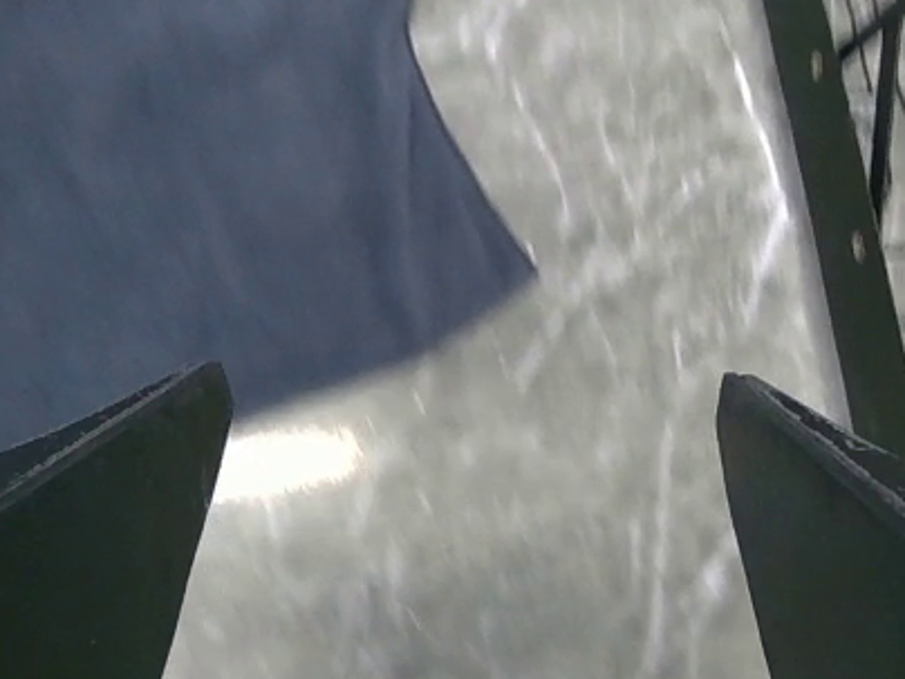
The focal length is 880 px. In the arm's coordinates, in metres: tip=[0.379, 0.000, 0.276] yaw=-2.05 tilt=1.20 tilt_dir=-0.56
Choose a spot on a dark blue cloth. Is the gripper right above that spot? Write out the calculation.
Dark blue cloth: pixel (128, 140)
Going straight down, the gripper lands at: (381, 497)
Error right in the picture ≈ -0.126 m
Error up in the picture ≈ 0.158 m
Picture right, in the arm's axes = (cos(yaw), sin(yaw)) = (cos(-2.05), sin(-2.05)) = (-0.461, -0.887)
Picture up, in the arm's axes = (-sin(yaw), cos(yaw)) = (0.887, -0.461)
Move = error right · picture right + error up · picture up = -0.126 · (-0.461, -0.887) + 0.158 · (0.887, -0.461) = (0.198, 0.039) m
Target = tip + move = (0.379, 0.000) + (0.198, 0.039) = (0.577, 0.039) m
Length of the move = √(0.198² + 0.039²) = 0.202 m
Lined up (within 0.02 m)? 0.202 ≥ 0.02, so no
